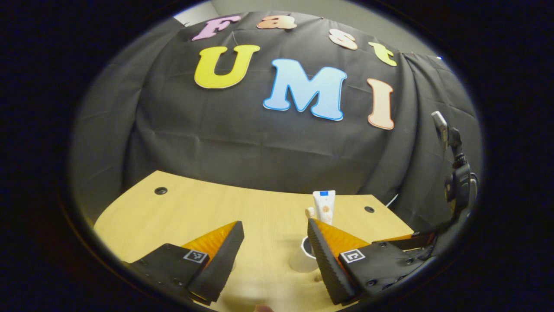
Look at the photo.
Taking the surface at [195, 241] as the closer one, how much farther is the surface at [206, 147], in mm? Answer: 585 millimeters.
Taking the surface at [173, 215] as the closer one, how much farther is the surface at [299, 184], in mm? Answer: 436 millimeters.
Range to the surface at [261, 112], in mm? Answer: 652 millimeters.
So how far away from us is the surface at [368, 196] in this picture, in mm? Answer: 665 millimeters.
Distance, the surface at [299, 184] to the surface at [368, 196], in mm? Answer: 437 millimeters.
Between the surface at [173, 215] and the surface at [225, 77], how far is it, in mm? Answer: 757 millimeters.
So how far is the surface at [195, 241] from the surface at [261, 112], in mm? Answer: 663 millimeters.
